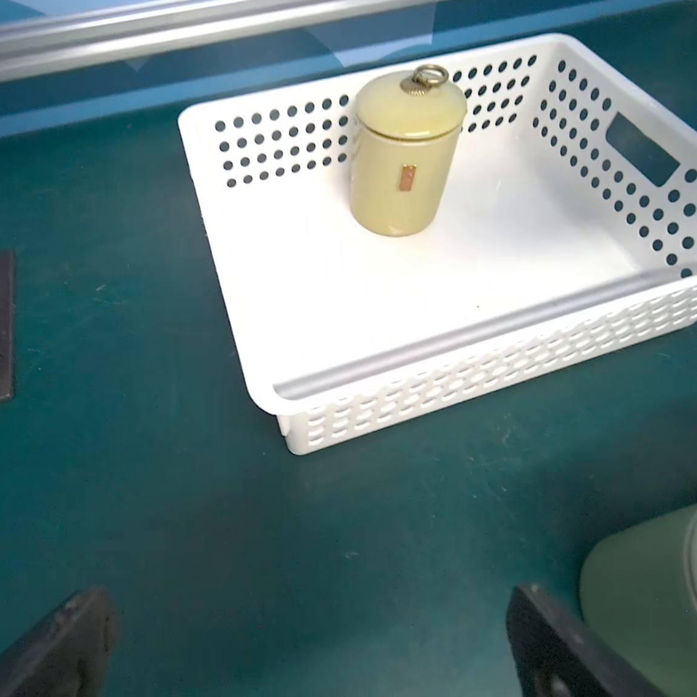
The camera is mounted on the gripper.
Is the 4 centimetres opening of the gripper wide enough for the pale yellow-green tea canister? No
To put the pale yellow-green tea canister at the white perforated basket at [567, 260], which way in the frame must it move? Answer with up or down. Down
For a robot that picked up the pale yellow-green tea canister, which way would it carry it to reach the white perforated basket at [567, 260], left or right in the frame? Right
